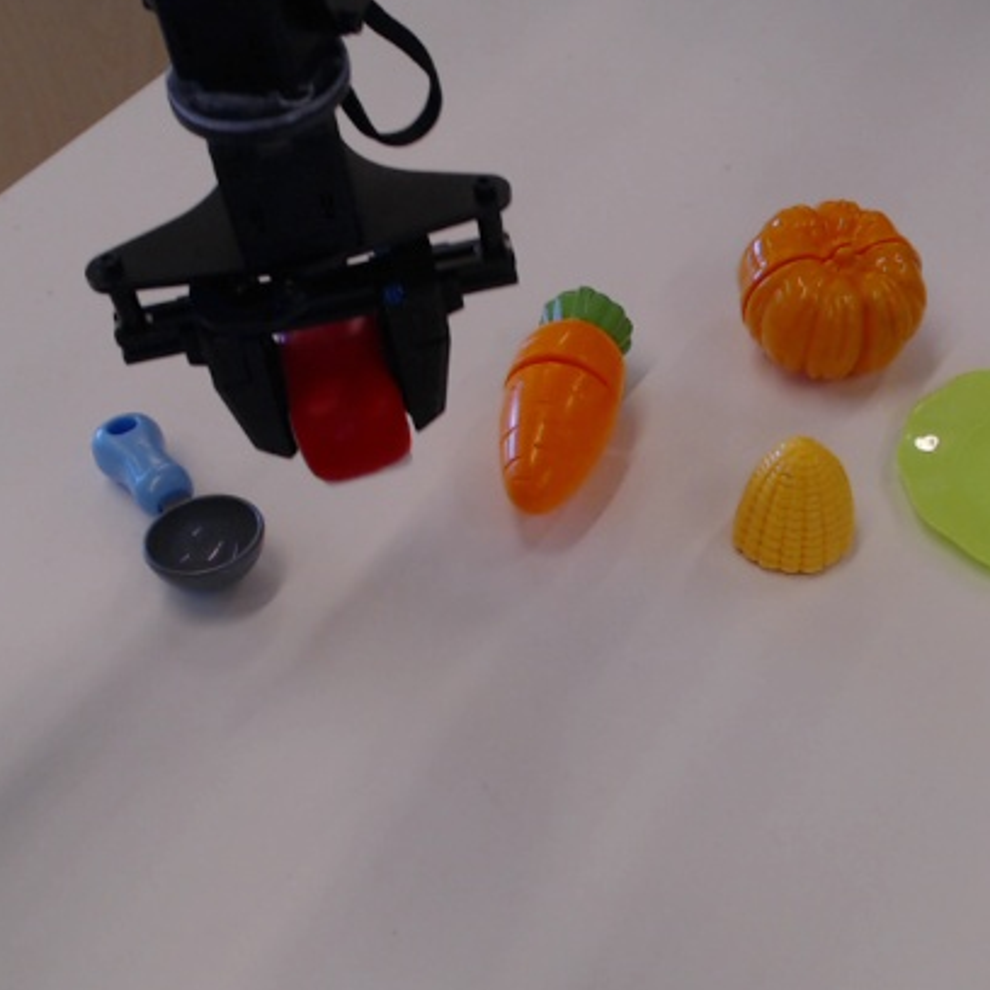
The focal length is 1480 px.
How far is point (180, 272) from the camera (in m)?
0.35
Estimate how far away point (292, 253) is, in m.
0.35
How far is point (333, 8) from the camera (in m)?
0.30
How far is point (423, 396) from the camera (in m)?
0.40
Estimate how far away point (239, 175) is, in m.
0.33
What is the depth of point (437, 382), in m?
0.39
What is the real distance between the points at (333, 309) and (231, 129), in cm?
7.0
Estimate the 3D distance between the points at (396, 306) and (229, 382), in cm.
4.8
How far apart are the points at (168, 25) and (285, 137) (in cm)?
3.2
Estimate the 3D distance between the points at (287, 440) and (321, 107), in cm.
10.9
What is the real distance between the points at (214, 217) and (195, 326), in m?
0.03
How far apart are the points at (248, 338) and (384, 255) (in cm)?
4.2
